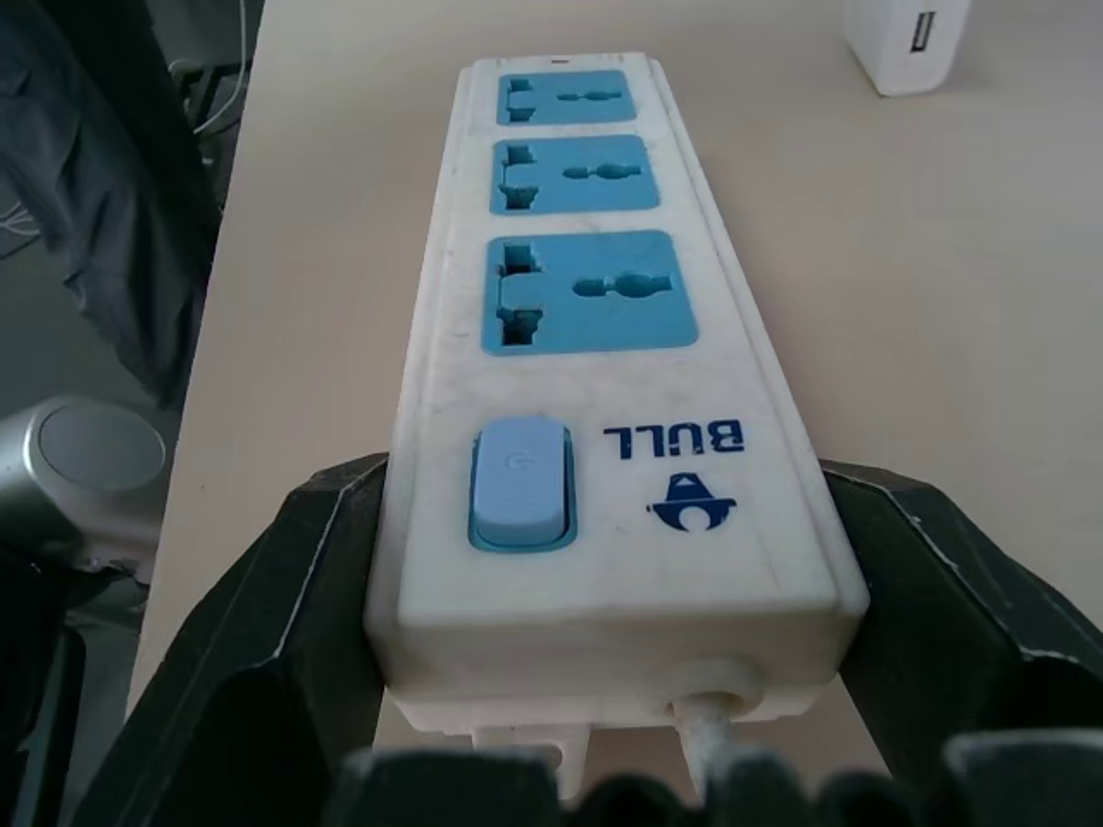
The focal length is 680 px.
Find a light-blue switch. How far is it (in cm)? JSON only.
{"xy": [519, 490], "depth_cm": 7.8}
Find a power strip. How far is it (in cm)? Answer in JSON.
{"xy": [610, 547], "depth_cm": 7.5}
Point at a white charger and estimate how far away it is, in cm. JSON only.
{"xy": [905, 42], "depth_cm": 19.5}
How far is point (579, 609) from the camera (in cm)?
7.1
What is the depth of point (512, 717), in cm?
8.3
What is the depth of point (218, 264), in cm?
19.4
